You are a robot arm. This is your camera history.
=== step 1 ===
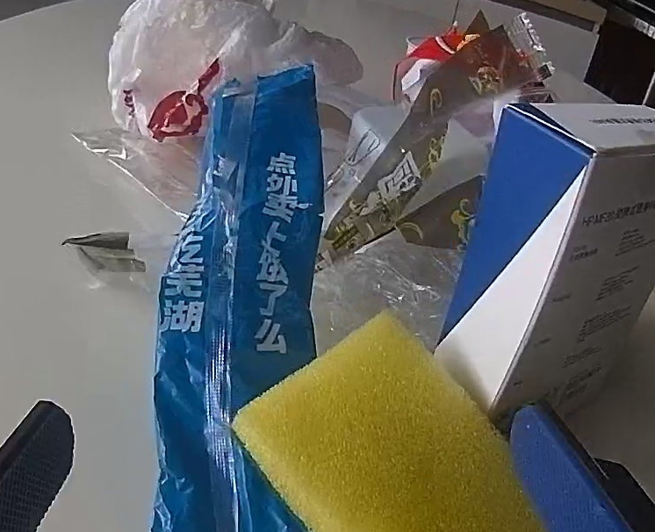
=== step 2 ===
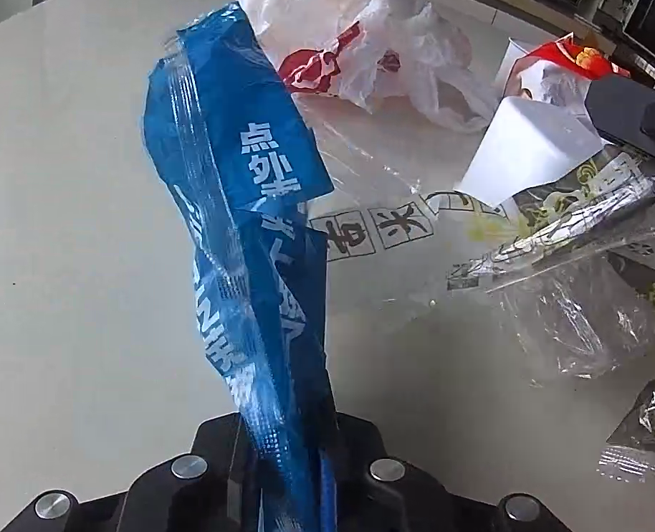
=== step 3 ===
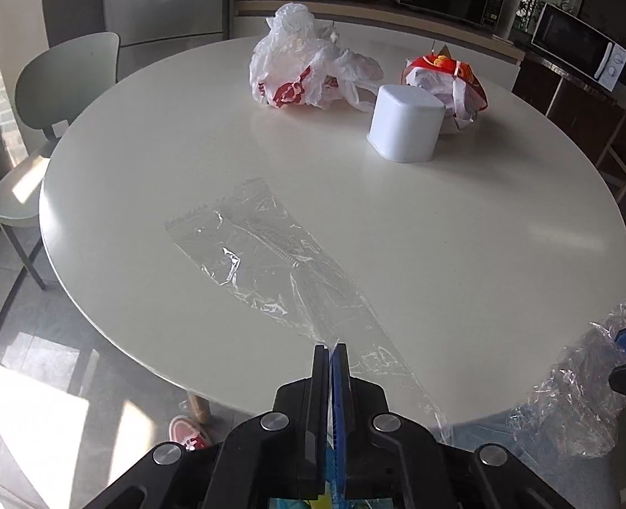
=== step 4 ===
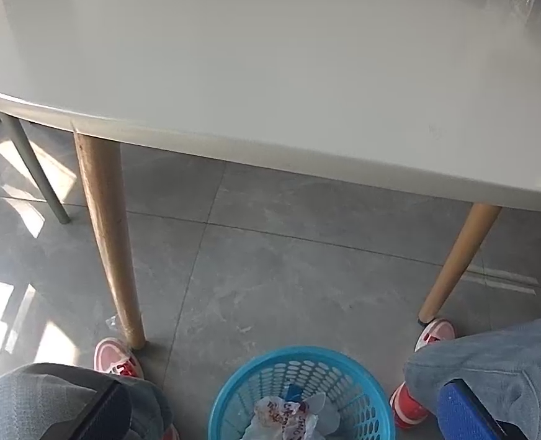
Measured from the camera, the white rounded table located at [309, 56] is 14.3 centimeters away.
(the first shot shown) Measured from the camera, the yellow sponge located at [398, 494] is 12.7 centimeters away.
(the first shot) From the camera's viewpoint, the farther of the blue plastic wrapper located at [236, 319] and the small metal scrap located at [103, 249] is the small metal scrap.
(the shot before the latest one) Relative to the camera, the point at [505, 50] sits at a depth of 102.1 centimeters.
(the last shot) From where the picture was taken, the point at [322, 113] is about 11.8 centimeters away.
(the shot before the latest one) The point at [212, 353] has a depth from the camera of 17.2 centimeters.
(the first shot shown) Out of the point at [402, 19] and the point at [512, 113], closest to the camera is the point at [512, 113].
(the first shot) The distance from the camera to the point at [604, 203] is 12.0 centimeters.
